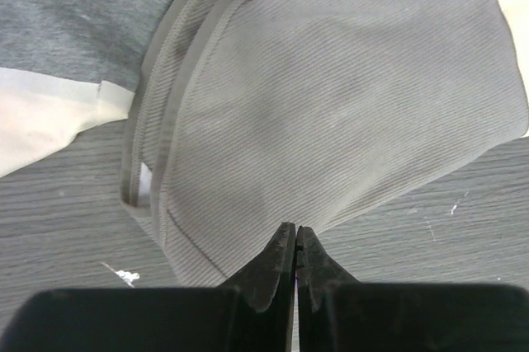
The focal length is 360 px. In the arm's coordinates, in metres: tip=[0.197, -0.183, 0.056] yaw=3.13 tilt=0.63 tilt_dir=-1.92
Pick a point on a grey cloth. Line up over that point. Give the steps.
Grey cloth: at (345, 91)
Where the gripper would land: (279, 207)
Gap right in the image ~ 0.031 m
Gap up in the image ~ 0.056 m
Image right, in the arm's axes = (cos(yaw), sin(yaw)) = (cos(3.13), sin(3.13)) = (-1.000, 0.012)
Image up, in the arm's axes = (-sin(yaw), cos(yaw)) = (-0.012, -1.000)
Move = gap right * image right + gap up * image up = 0.031 * (-1.000, 0.012) + 0.056 * (-0.012, -1.000) = (-0.032, -0.056) m
New position = tip + move = (0.197, -0.183) + (-0.032, -0.056) = (0.165, -0.239) m
Distance to move = sqrt((-0.032)**2 + (-0.056)**2) = 0.064 m
Already lined up (within 0.02 m)? 0.064 >= 0.02, so no
